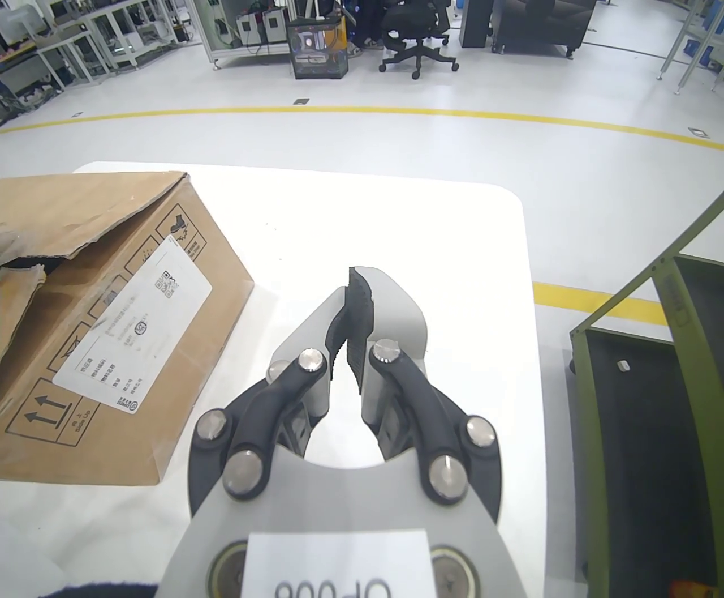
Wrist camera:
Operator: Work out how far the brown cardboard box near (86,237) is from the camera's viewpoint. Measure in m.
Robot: approx. 0.174 metres
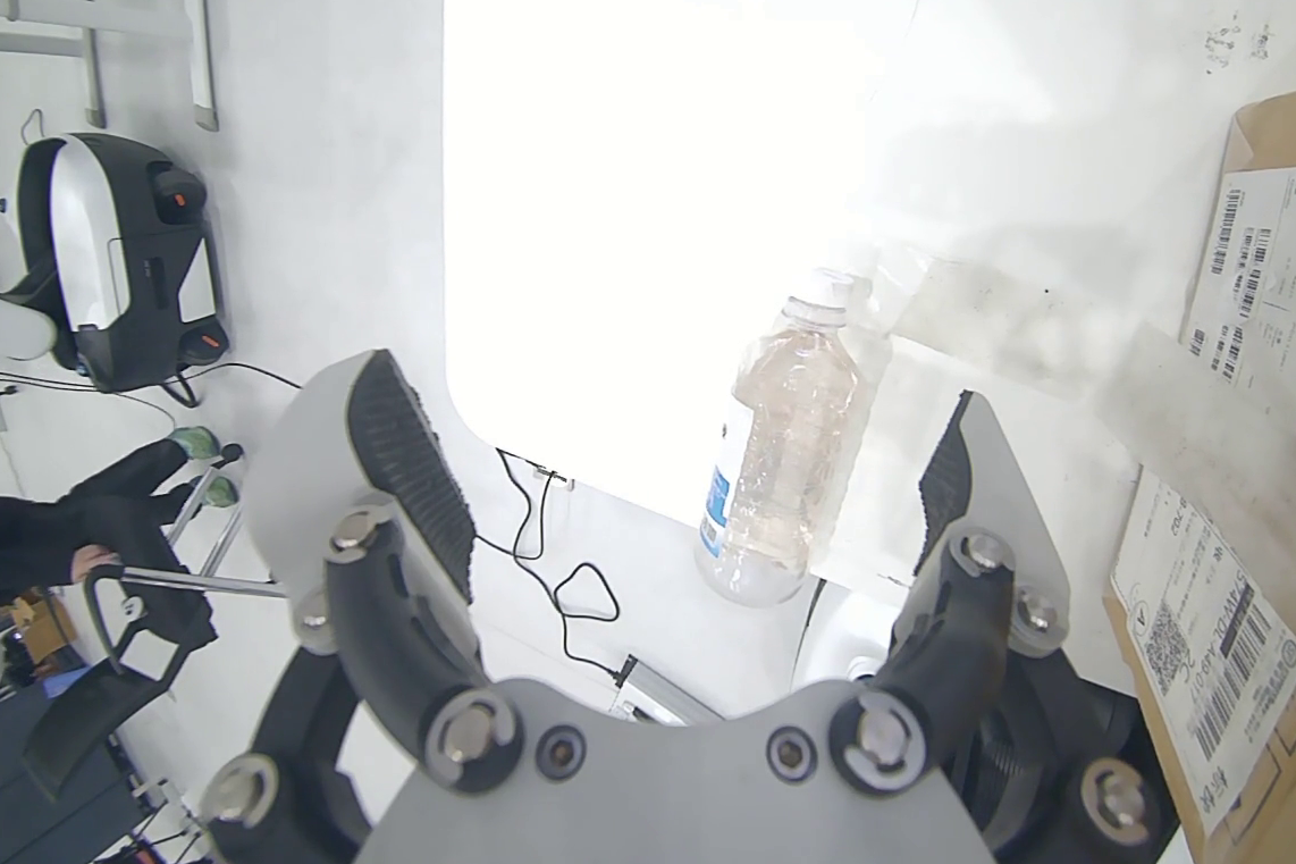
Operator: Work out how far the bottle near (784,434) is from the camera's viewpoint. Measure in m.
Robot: approx. 0.278 metres
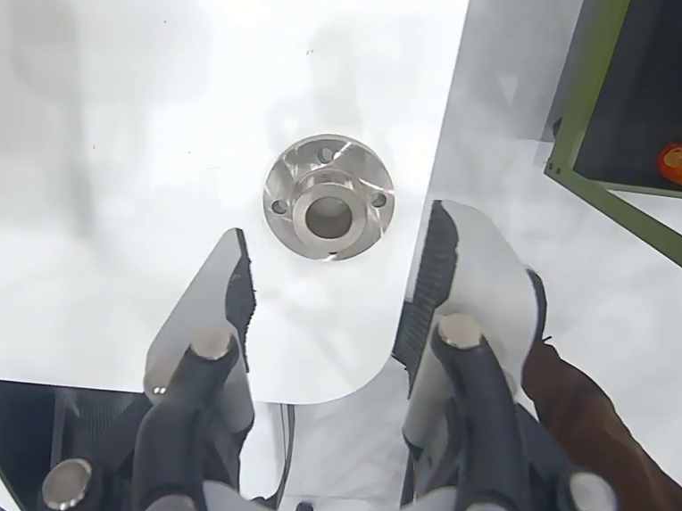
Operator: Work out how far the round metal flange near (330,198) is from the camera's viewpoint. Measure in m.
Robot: approx. 0.172 metres
